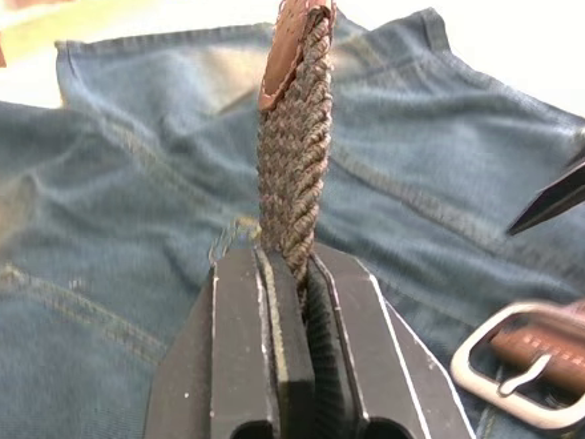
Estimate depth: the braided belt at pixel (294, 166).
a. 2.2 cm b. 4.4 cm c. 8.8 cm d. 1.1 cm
c. 8.8 cm
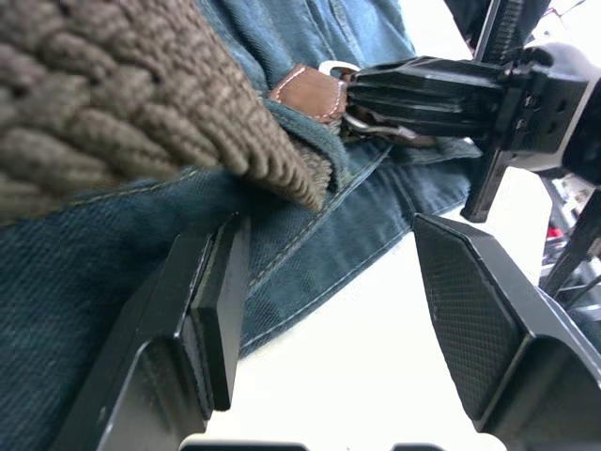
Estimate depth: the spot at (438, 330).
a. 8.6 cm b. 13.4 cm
a. 8.6 cm
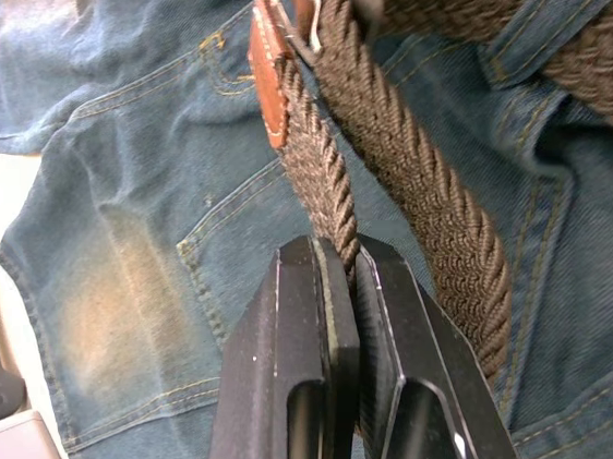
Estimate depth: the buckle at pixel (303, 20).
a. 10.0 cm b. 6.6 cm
a. 10.0 cm
